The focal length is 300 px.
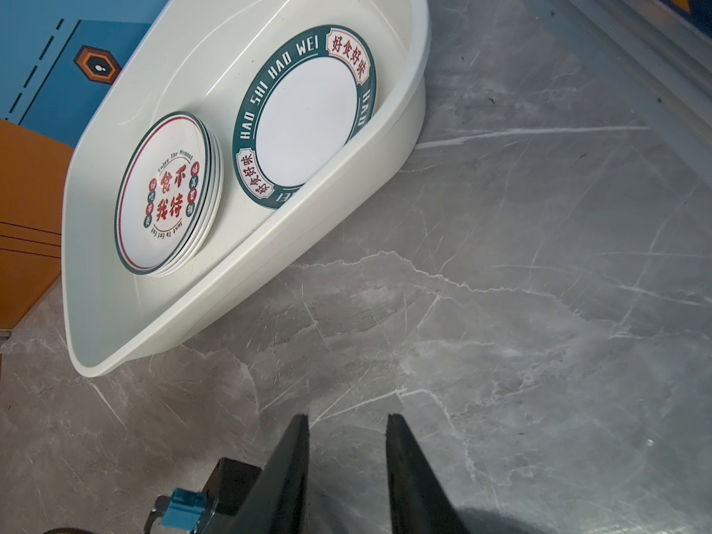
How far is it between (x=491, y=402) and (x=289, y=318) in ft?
0.613

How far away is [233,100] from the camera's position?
384mm

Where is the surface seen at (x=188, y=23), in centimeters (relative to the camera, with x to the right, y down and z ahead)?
(-19.9, -27.2, 34.3)

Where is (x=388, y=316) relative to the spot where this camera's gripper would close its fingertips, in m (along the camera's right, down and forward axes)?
(0.031, -0.010, 0.157)

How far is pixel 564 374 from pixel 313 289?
202 millimetres

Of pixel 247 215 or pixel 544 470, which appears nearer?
pixel 544 470

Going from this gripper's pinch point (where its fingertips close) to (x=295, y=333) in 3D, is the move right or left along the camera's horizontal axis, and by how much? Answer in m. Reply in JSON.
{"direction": "left", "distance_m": 0.055}

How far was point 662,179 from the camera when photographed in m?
0.185

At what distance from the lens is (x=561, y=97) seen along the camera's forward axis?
21.6cm

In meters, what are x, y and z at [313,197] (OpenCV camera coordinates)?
(-0.028, -0.042, 0.193)

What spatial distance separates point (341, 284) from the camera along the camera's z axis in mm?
278

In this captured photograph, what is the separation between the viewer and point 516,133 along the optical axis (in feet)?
0.741

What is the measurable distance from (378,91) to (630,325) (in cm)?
25.5

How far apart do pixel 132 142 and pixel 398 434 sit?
0.519 metres

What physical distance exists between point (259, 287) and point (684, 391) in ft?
1.014

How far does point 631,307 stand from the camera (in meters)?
0.184

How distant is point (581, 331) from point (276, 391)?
0.253 meters

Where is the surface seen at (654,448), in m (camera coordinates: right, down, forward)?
(0.162, 0.093, 0.172)

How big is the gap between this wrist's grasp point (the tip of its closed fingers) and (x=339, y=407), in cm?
17.9

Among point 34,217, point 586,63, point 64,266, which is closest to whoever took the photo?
point 586,63

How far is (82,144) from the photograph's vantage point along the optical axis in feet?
1.295

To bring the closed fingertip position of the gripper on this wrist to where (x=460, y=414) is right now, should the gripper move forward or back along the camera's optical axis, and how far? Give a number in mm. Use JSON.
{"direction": "forward", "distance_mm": 122}

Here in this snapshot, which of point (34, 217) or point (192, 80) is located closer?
point (192, 80)

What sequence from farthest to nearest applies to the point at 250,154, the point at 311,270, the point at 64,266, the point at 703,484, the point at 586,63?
the point at 64,266
the point at 250,154
the point at 311,270
the point at 586,63
the point at 703,484

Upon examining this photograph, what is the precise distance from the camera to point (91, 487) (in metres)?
0.419

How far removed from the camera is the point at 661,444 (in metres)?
0.171

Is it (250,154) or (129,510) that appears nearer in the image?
(250,154)
